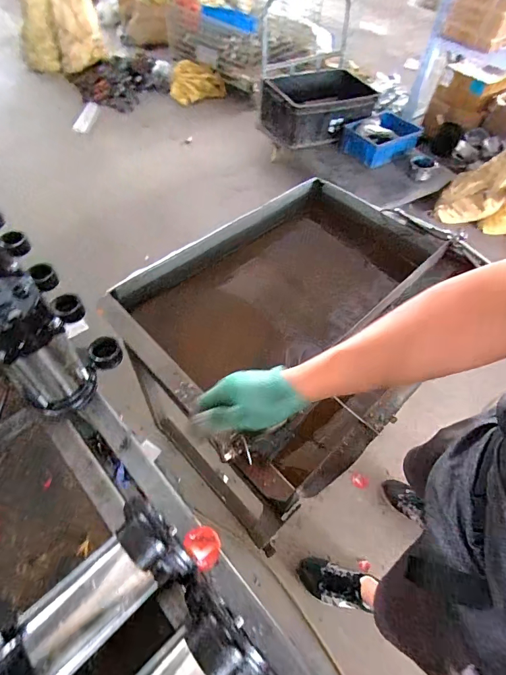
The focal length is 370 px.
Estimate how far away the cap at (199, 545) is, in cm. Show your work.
Endpoints: (190, 530), (215, 565)
Real size ~ 6.1 cm
Apparent size = sqrt((215 - 190)**2 + (565 - 530)**2) = 43 px
Distance from the camera = focal length * real size / apparent size = 370 * 6.1 / 43 = 52.5 cm
